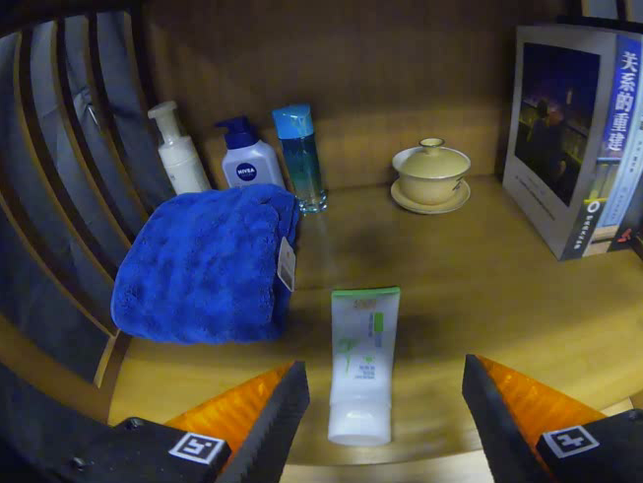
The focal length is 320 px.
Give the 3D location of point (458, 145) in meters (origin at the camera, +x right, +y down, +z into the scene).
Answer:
(0.182, -0.153, 0.395)

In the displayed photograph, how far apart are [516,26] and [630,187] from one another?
0.274m

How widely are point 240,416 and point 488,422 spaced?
89mm

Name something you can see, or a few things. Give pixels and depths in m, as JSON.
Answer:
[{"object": "folded blue towel", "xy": [207, 265], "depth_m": 0.276}]

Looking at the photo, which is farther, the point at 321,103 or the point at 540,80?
the point at 321,103

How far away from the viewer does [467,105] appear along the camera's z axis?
1.161 ft

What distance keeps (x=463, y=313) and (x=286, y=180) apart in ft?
0.940

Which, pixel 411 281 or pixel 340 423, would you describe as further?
pixel 411 281

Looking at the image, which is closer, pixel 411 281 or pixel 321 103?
pixel 411 281

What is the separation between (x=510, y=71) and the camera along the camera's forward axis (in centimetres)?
30.9

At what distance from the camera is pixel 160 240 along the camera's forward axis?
1.021ft

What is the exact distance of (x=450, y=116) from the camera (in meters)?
0.368

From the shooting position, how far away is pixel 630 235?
0.227m

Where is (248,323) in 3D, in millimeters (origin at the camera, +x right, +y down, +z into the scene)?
(-59, 72, 240)

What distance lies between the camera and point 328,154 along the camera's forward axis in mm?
420

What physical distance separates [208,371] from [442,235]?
0.284 meters

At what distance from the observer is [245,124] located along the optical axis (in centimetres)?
35.2

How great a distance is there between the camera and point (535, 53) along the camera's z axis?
0.226m
